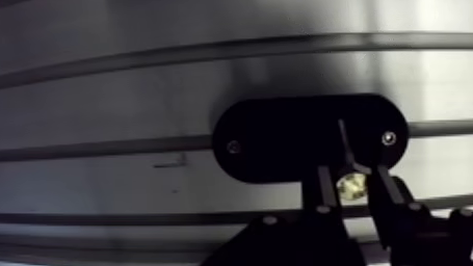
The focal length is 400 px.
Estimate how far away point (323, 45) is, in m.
0.202
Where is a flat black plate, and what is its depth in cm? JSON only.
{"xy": [280, 136], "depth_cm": 20.6}
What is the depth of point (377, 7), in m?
0.190
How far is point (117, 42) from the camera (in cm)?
19.7
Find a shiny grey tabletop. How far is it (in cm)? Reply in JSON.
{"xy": [363, 7], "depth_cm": 19.0}
